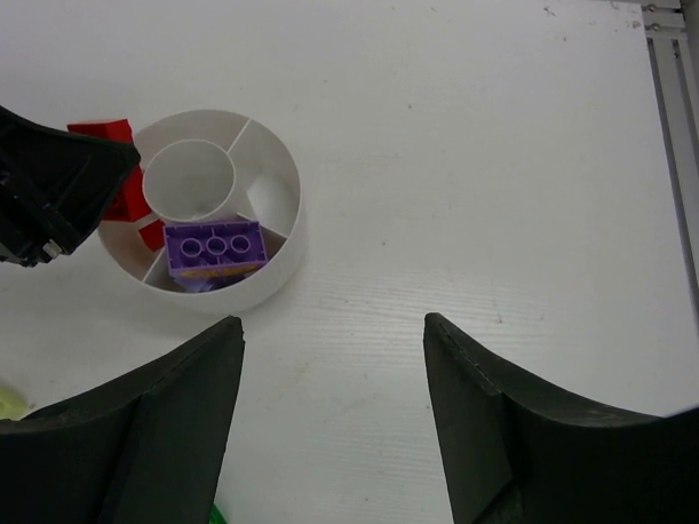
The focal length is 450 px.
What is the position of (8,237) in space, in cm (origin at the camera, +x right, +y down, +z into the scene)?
(-16.0, -1.2, 21.0)

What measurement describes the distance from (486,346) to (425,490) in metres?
0.128

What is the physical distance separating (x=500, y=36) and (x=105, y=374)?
0.519 metres

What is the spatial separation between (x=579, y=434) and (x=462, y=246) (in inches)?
14.88

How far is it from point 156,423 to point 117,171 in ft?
0.736

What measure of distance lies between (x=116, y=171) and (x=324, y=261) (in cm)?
19.2

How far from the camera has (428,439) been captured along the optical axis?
363 millimetres

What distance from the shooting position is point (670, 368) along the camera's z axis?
387mm

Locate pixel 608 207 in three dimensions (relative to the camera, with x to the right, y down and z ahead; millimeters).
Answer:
(249, -52, 434)

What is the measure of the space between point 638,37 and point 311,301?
469 millimetres

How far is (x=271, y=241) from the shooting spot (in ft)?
1.044

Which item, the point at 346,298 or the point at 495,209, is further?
the point at 495,209

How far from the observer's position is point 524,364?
1.261ft

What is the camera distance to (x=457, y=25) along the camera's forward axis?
500 millimetres

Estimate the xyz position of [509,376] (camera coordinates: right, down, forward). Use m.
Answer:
(0.032, 0.023, 0.090)

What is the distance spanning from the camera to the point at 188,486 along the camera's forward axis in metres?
0.096

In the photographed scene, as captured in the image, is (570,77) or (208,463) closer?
(208,463)

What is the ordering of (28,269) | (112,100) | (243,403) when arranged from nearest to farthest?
(243,403), (28,269), (112,100)

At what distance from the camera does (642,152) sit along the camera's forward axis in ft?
1.491

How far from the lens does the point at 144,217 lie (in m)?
0.334

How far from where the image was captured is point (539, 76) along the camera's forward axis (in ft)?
1.579

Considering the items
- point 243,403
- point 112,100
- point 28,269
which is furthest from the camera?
point 112,100
